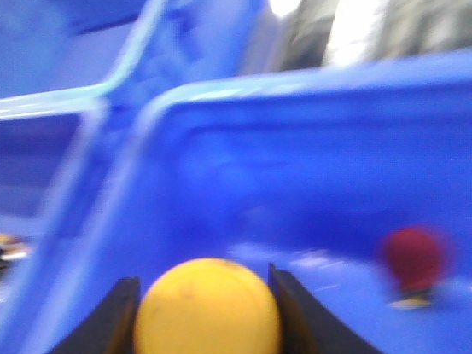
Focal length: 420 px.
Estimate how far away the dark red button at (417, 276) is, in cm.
27.3
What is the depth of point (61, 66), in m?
0.695
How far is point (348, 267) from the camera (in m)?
0.314
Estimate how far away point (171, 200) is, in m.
0.314
